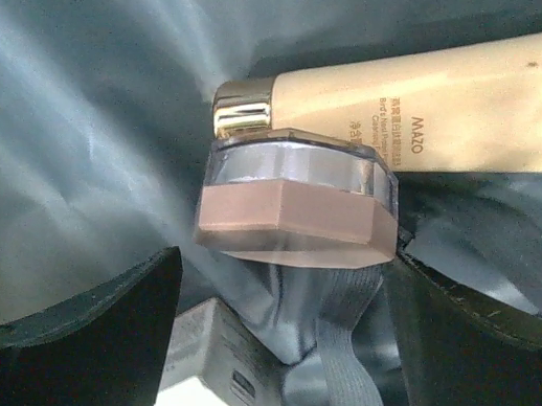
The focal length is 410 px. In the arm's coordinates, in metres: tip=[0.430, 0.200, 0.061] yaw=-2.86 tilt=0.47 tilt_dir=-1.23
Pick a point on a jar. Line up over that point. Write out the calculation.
Jar: at (295, 201)
Where the gripper would land: (280, 254)
Gap right in the picture ~ 0.005 m
Gap up in the picture ~ 0.029 m
Picture right, in the arm's axes = (cos(yaw), sin(yaw)) = (cos(-2.86), sin(-2.86)) = (-0.961, -0.278)
Picture up, in the arm's axes = (-sin(yaw), cos(yaw)) = (0.278, -0.961)
Move = gap right * picture right + gap up * picture up = 0.005 * (-0.961, -0.278) + 0.029 * (0.278, -0.961) = (0.003, -0.029) m
Target = tip + move = (0.430, 0.200) + (0.003, -0.029) = (0.433, 0.171) m
Distance to move = sqrt(0.003**2 + (-0.029)**2) = 0.029 m
Lined up before moving (within 0.02 m)? 0.029 >= 0.02, so no
